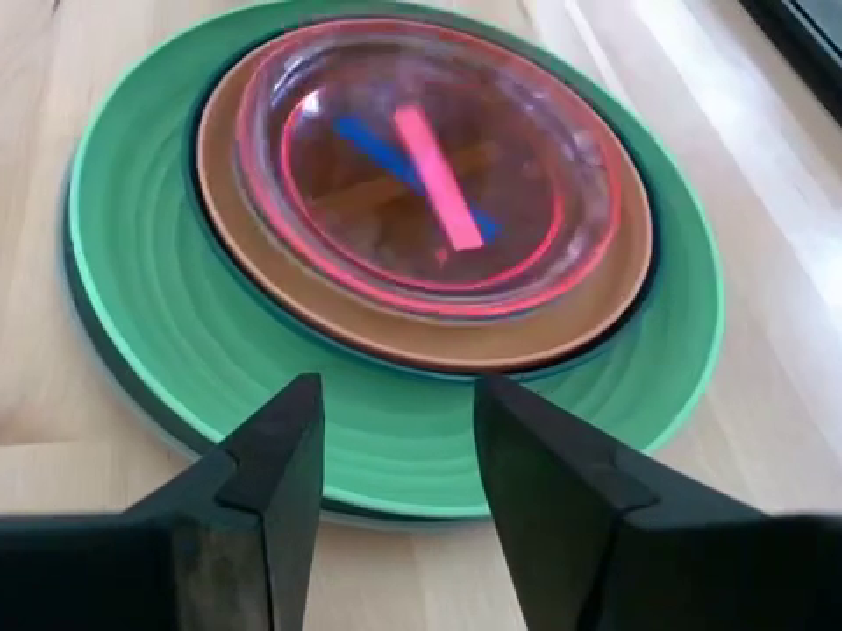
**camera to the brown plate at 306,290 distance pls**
about 194 mm

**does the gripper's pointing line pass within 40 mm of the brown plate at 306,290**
yes

